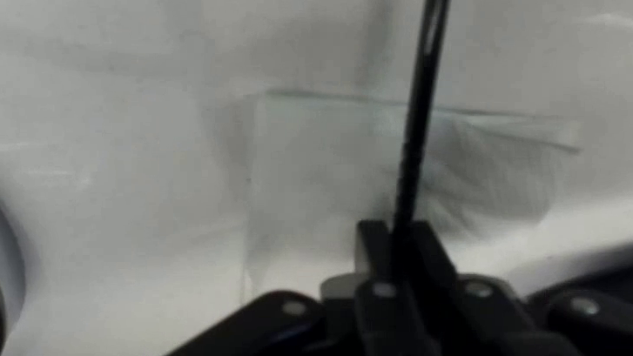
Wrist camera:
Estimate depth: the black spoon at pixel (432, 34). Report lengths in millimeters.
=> 143
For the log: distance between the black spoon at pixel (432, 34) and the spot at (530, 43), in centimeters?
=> 2.5
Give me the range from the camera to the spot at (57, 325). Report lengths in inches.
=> 8.0
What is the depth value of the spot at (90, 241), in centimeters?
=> 18.2
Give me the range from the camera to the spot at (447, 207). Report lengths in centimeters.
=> 17.8
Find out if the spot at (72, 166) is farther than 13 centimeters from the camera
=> yes
